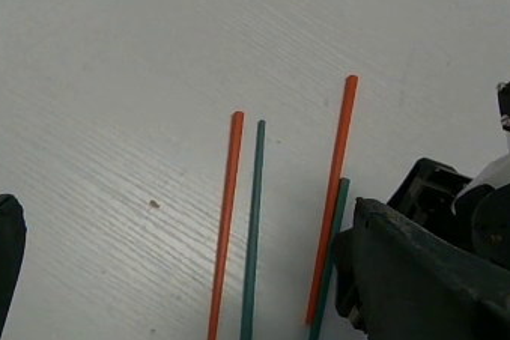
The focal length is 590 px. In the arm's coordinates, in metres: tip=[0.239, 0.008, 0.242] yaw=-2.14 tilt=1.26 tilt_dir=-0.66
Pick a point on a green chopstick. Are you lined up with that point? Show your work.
Green chopstick: at (343, 185)
Where the gripper would land if it went straight down: (96, 300)
Error right in the image ≈ 0.169 m
Error up in the image ≈ 0.084 m
Image right, in the arm's axes = (cos(yaw), sin(yaw)) = (cos(-2.14), sin(-2.14)) = (-0.539, -0.842)
Image up, in the arm's axes = (-sin(yaw), cos(yaw)) = (0.842, -0.539)
Move = error right × image right + error up × image up = 0.169 × (-0.539, -0.842) + 0.084 × (0.842, -0.539) = (-0.020, -0.188) m
Goal = tip + move = (0.239, 0.008) + (-0.020, -0.188) = (0.219, -0.180) m
Length of the move = √((-0.020)² + (-0.188)²) = 0.189 m
Lined up (within 0.02 m)? 0.189 ≥ 0.02, so no
